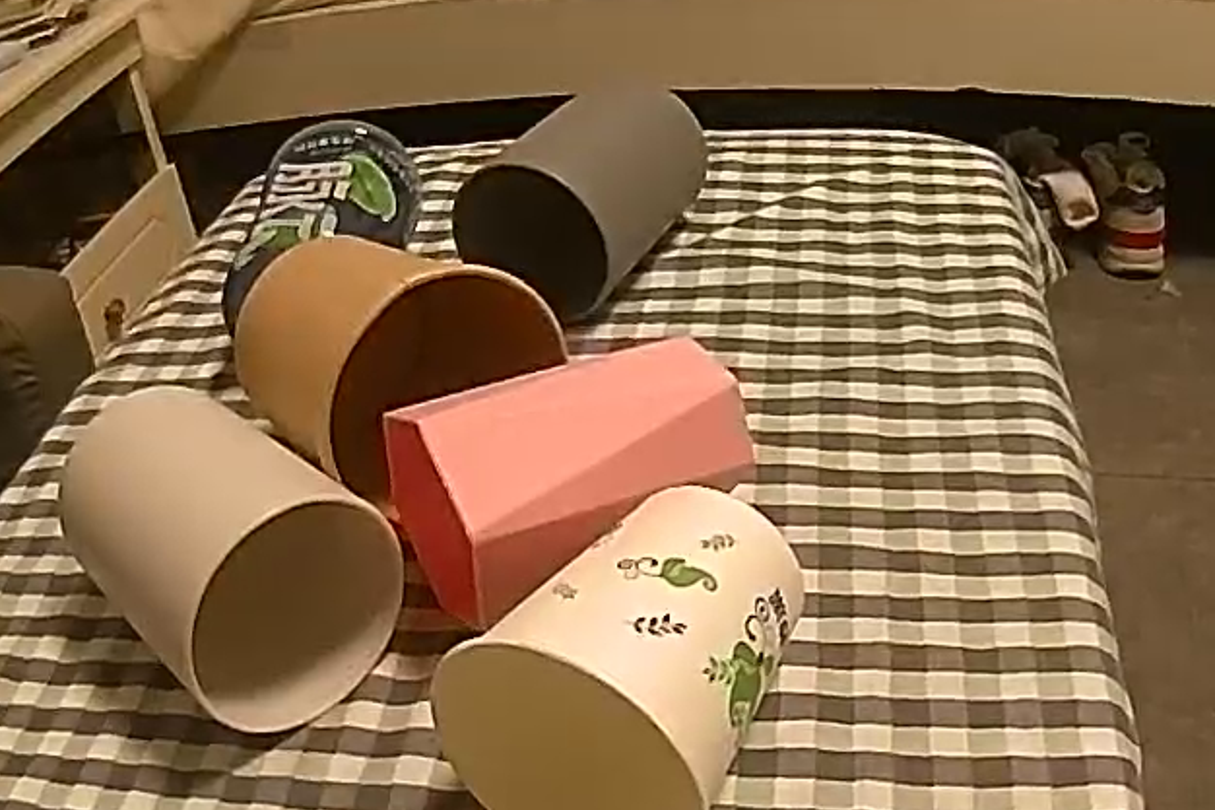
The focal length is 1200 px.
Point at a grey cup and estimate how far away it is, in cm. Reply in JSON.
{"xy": [589, 189], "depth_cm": 42.2}
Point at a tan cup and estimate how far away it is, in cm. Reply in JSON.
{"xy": [307, 575], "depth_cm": 32.7}
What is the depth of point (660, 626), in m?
0.26
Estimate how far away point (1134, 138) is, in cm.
140.3
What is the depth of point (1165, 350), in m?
1.29
